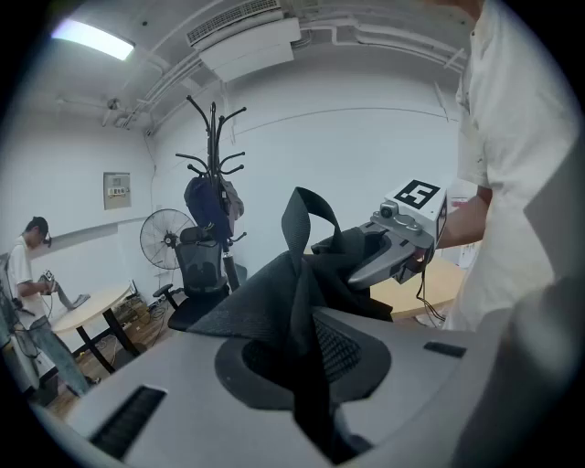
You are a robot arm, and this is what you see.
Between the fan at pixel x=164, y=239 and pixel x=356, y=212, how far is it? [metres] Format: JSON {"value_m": 2.35}
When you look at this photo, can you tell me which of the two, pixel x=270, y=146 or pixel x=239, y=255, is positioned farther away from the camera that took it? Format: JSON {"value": "pixel x=239, y=255"}
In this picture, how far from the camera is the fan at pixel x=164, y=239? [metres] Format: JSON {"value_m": 1.41}
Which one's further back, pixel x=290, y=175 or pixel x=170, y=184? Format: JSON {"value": "pixel x=170, y=184"}
